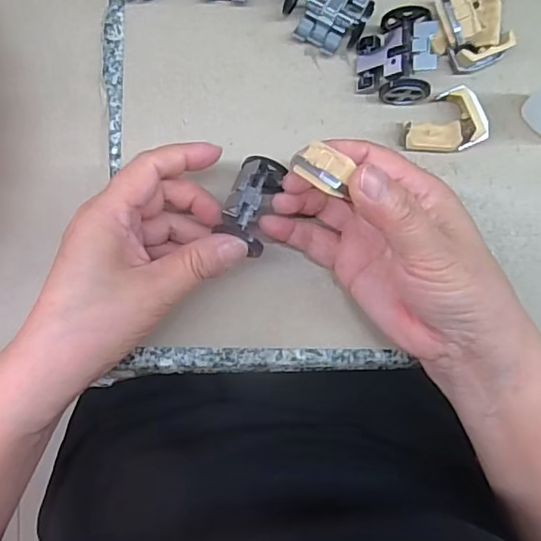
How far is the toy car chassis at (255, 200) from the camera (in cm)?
26.7
